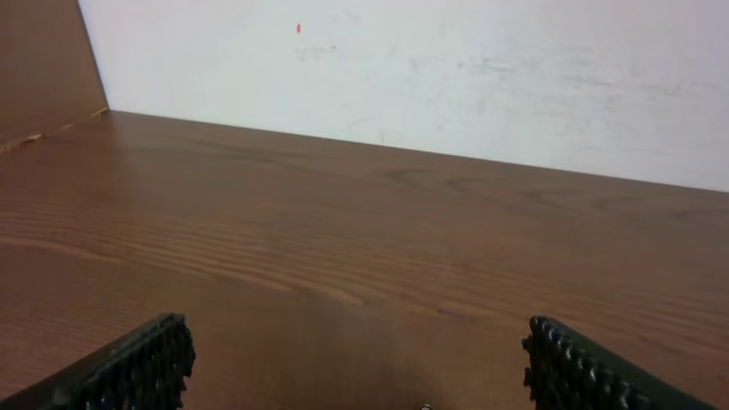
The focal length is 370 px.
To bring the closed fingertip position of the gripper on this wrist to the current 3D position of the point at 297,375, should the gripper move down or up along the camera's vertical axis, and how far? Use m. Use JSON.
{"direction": "down", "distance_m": 0.085}

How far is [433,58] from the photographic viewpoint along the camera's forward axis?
546 mm

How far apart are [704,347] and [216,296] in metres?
0.416

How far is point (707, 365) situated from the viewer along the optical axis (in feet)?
0.973

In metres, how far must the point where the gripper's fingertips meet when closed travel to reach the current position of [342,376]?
0.188

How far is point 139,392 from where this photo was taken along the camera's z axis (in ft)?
0.259

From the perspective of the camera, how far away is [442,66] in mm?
549

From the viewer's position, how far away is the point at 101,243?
36.0 cm

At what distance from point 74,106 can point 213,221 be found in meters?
0.403

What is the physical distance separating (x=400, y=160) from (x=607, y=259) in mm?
306

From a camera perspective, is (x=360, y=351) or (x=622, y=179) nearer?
(x=360, y=351)

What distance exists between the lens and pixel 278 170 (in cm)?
51.8

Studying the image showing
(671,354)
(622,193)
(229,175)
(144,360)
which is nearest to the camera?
(144,360)

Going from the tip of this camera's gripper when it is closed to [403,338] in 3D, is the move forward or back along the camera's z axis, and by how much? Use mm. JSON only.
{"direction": "forward", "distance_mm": 198}

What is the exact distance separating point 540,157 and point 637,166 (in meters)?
0.151

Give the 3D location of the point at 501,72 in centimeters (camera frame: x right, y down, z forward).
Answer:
(19.7, -19.6, 54.2)

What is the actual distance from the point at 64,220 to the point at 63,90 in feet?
1.037

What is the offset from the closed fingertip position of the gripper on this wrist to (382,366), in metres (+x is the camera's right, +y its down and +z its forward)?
(0.012, 0.084, 0.176)

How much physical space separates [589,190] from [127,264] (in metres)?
0.596

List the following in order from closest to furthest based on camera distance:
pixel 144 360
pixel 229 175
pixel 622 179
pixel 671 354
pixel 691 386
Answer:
pixel 144 360 → pixel 691 386 → pixel 671 354 → pixel 229 175 → pixel 622 179

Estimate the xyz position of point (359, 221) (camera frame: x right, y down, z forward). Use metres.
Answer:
(-0.009, 0.018, 0.429)

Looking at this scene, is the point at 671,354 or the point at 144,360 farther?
the point at 671,354

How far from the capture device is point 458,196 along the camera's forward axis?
50.0 centimetres

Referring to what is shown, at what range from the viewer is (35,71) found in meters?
0.531

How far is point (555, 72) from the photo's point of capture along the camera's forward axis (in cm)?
53.1

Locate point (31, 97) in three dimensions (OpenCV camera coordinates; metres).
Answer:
(-0.486, -0.157, 0.530)

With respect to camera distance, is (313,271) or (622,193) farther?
(622,193)
